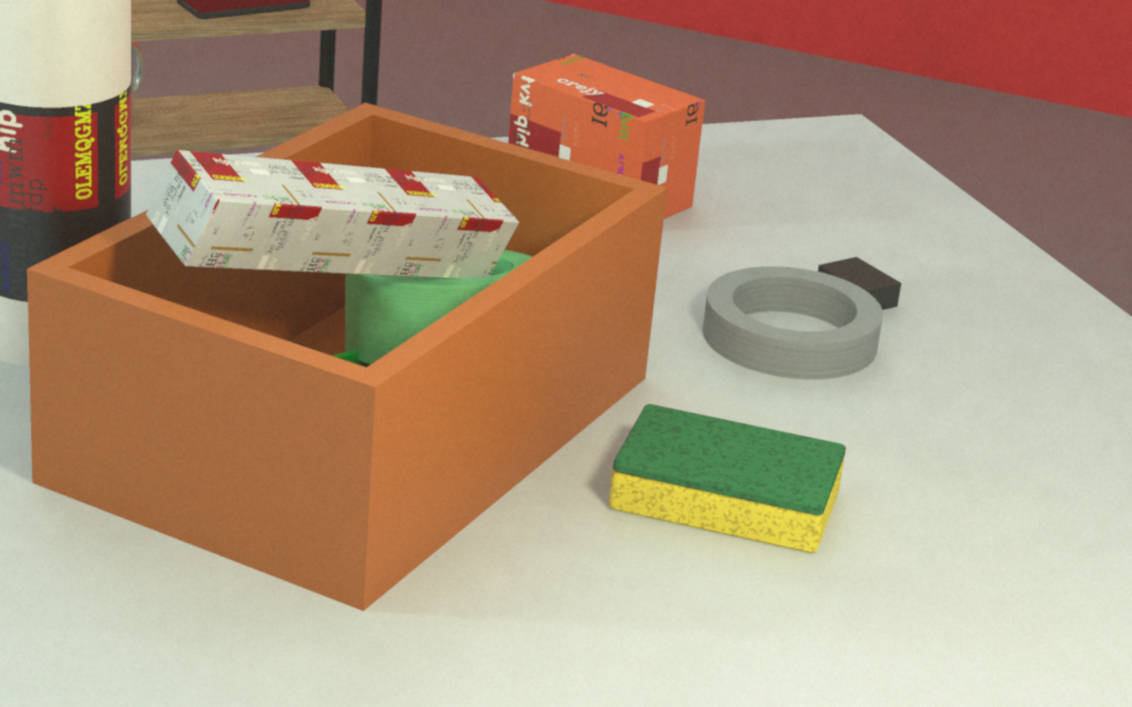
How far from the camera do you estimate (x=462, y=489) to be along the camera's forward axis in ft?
3.671

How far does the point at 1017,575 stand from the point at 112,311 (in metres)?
0.471

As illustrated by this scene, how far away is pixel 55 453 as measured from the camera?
112.2 centimetres

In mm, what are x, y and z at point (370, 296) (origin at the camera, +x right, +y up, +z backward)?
(-105, 31, -1204)

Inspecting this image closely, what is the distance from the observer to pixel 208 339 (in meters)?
1.044

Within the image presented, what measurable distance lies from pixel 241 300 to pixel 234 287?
1.3 centimetres

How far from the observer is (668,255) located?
1.461m

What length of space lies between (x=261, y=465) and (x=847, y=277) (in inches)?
19.34

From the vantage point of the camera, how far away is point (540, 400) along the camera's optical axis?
1.175m

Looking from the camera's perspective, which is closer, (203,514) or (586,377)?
(203,514)

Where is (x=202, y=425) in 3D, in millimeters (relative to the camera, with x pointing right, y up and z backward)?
(-173, -34, -1066)

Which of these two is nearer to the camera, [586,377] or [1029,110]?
[586,377]

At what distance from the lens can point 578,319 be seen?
1.189 m

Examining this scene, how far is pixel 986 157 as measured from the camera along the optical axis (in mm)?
4110

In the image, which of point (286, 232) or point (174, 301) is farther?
point (174, 301)

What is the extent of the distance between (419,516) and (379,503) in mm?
46

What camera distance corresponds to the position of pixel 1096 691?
1052mm
